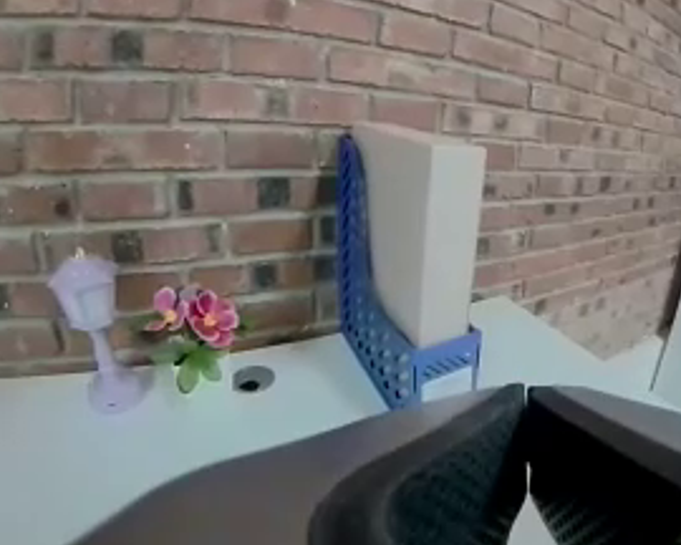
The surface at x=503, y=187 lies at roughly 64.0 cm from the camera.
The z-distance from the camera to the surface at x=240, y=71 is 46.4 cm.
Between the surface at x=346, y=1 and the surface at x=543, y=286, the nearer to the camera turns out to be the surface at x=346, y=1.
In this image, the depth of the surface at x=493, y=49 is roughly 52.0 cm.
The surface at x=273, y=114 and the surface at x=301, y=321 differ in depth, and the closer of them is the surface at x=273, y=114.
